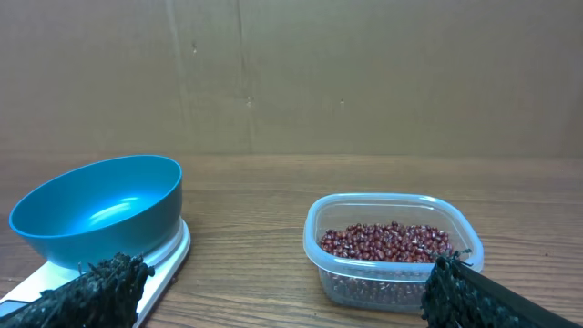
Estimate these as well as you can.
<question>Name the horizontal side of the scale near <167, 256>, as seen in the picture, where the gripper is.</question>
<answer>Right.</answer>
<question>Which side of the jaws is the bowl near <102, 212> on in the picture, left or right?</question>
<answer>Left.</answer>
